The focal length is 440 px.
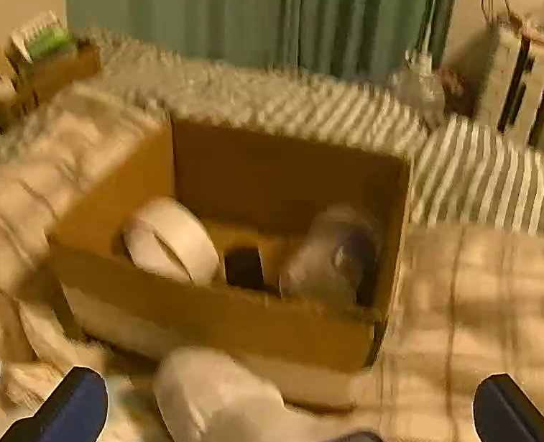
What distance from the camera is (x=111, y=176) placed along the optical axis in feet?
1.06

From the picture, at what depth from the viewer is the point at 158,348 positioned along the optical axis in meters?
0.28

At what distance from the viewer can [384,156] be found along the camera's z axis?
359 millimetres

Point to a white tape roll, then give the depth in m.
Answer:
(171, 249), 0.314 m

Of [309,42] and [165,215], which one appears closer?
[165,215]

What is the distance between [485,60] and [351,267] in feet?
7.28

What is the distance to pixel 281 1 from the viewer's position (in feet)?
7.46

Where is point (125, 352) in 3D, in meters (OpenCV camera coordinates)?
(-0.110, 0.096, 0.306)

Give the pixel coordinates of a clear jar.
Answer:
(333,259)

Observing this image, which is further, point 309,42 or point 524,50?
point 309,42

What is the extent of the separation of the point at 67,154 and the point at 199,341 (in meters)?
0.28

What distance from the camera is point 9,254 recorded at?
1.063 feet

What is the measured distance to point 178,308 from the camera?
0.25 m

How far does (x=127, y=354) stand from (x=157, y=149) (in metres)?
0.18

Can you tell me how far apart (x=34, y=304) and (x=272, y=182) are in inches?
9.19

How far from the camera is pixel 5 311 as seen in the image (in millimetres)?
307

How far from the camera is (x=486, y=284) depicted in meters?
0.34

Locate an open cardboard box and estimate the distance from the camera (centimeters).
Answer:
(221, 317), 24.1 centimeters

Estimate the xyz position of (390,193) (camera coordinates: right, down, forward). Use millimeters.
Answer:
(102, -24, 374)
